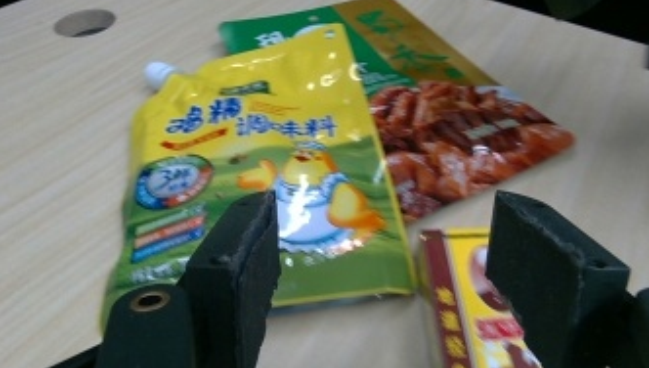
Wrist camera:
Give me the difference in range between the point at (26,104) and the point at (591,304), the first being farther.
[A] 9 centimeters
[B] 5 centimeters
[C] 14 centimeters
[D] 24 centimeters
D
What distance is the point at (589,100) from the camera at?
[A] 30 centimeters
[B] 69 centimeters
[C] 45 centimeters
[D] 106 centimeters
A
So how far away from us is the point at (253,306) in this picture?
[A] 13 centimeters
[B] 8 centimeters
B
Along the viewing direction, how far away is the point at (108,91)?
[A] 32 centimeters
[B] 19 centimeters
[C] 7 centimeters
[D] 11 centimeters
A
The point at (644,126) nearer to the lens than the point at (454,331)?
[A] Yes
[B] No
B
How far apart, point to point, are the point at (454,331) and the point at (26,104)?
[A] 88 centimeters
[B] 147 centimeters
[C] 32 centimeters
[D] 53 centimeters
C
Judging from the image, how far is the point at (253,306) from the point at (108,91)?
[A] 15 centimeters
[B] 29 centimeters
B
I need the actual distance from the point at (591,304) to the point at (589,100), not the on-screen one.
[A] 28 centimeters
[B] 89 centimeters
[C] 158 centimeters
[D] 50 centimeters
A
